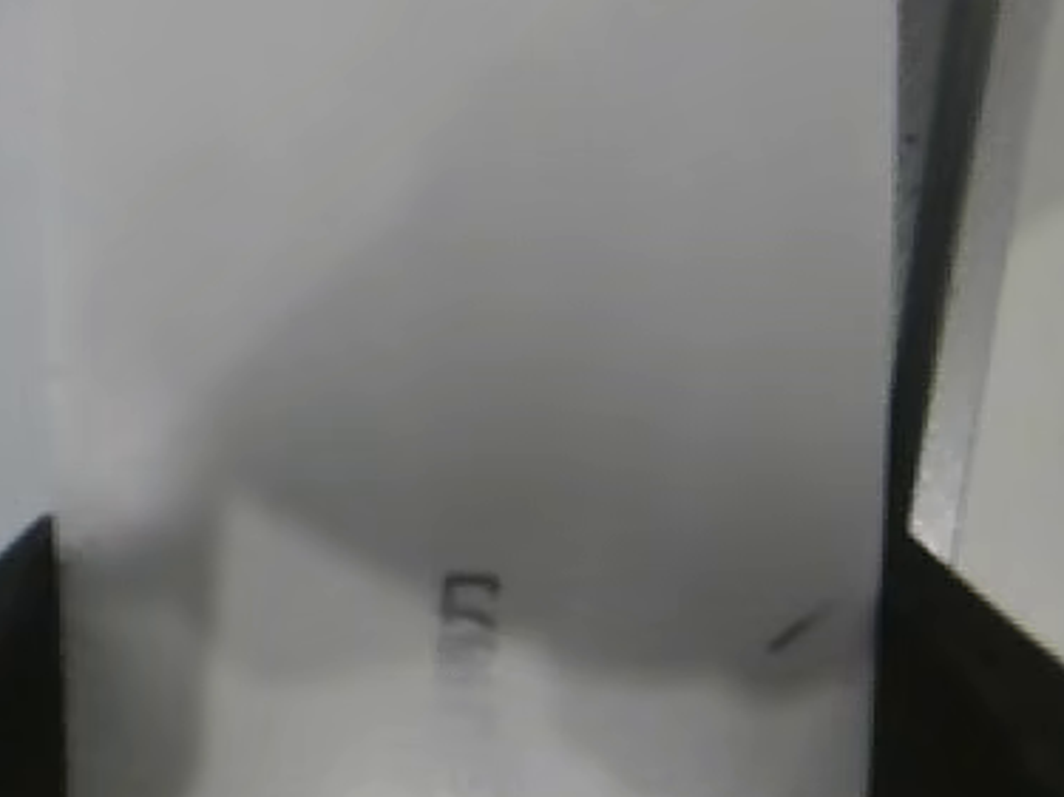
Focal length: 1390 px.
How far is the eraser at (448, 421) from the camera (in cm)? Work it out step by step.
True size ~ 5.8 cm
Edges: (58, 419), (884, 424)
Apparent size = sqrt((884 - 58)**2 + (424 - 419)**2) = 826 px
Distance = focal length * true size / apparent size = 1390 * 5.8 / 826 = 9.8 cm
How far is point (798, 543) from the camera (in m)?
0.10
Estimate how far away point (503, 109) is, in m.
0.09
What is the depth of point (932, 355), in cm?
13.0
